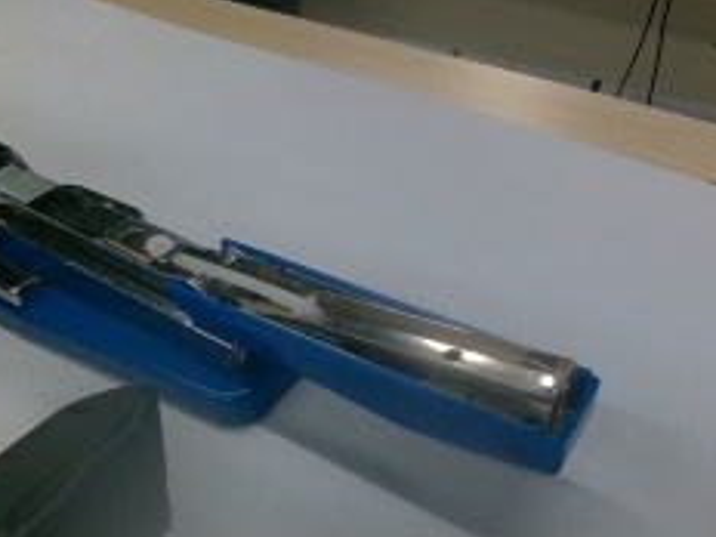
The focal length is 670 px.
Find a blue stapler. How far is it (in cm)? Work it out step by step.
Pixel: (205, 322)
Edge pixels: (221, 420), (282, 259)
Apparent size = sqrt((282 - 221)**2 + (420 - 259)**2) = 172 px
Physical size ~ 4.7 cm
Depth = focal length * physical size / apparent size = 670 * 4.7 / 172 = 18.3 cm
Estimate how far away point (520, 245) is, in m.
0.245
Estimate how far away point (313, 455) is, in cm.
17.8
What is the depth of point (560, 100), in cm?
38.0
